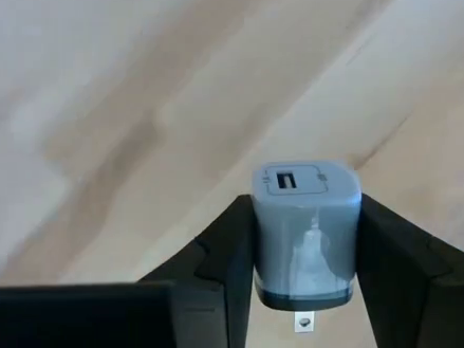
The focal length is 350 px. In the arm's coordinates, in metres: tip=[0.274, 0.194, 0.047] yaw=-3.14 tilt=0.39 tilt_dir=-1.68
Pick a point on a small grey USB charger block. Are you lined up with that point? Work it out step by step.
Small grey USB charger block: at (305, 236)
Going straight down, the gripper lands at: (309, 212)
Gap right in the image ≈ -0.004 m
Gap up in the image ≈ -0.003 m
Image right, in the arm's axes = (cos(yaw), sin(yaw)) = (cos(-3.14), sin(-3.14)) = (-1.000, -0.002)
Image up, in the arm's axes = (-sin(yaw), cos(yaw)) = (0.002, -1.000)
Move = gap right × image right + gap up × image up = -0.004 × (-1.000, -0.002) + (-0.003) × (0.002, -1.000) = (0.004, 0.003) m
Target = tip + move = (0.274, 0.194) + (0.004, 0.003) = (0.278, 0.197) m
Length of the move = √(0.004² + 0.003²) = 0.005 m
Lined up (within 0.02 m)? 0.005 < 0.02, so yes
